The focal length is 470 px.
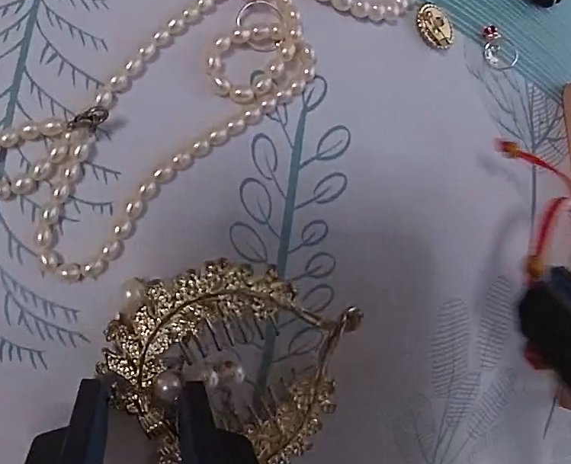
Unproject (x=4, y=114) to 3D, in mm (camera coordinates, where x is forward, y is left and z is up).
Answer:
(106, 73, 33)

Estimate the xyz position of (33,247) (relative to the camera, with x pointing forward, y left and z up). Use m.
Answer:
(0.110, 0.066, -0.003)

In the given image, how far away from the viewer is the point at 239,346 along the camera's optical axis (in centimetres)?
13.4

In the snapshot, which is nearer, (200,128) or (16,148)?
(16,148)

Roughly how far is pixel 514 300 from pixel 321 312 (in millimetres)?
107

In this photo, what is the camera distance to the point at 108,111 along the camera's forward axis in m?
0.111

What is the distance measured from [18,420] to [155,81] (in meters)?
0.105

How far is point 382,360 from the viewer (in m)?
0.160

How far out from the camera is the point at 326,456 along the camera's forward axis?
15.1 centimetres

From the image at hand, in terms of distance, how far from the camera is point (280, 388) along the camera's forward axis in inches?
5.56

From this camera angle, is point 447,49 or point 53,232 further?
point 447,49

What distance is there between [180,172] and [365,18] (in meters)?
0.093

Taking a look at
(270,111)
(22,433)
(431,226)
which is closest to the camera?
(22,433)

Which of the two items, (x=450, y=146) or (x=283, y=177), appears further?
(x=450, y=146)

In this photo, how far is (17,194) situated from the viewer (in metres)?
0.108

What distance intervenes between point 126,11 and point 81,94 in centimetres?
3.0

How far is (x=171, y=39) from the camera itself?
0.419ft

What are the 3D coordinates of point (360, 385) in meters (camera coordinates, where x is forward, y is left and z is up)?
(0.156, -0.028, -0.052)

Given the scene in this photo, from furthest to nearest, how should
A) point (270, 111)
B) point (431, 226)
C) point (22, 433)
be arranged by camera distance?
point (431, 226), point (270, 111), point (22, 433)

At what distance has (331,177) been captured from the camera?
15.0 cm

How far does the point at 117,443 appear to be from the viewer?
0.119m

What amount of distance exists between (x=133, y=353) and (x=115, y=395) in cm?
1.3

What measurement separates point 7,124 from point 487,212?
0.179m
